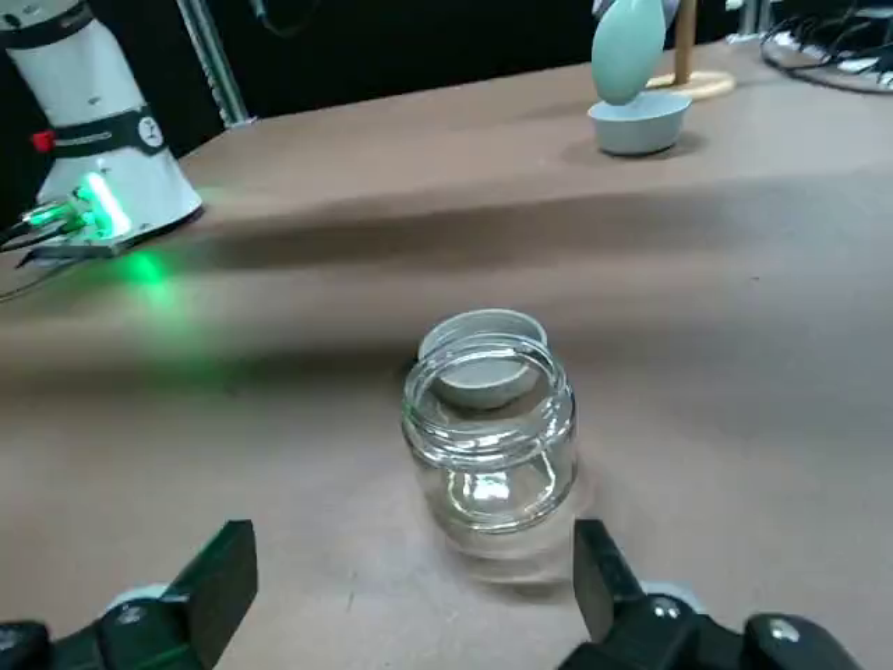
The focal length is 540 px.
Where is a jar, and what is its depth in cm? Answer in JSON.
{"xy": [497, 468], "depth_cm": 23.6}
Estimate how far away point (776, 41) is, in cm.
101.2
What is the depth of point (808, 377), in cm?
30.8
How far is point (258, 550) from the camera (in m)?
0.279
